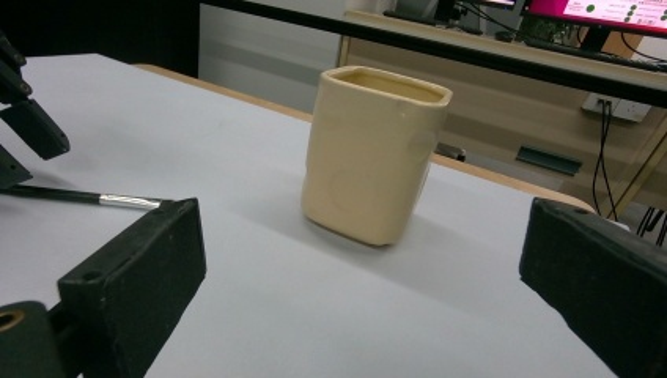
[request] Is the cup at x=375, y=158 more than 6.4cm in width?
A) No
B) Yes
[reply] B
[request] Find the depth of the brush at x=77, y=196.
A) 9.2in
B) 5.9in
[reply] A
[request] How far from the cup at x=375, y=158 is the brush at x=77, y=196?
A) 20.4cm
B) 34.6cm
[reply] A
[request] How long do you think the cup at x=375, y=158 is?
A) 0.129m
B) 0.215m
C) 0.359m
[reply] A
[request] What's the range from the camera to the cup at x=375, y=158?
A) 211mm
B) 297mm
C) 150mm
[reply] A
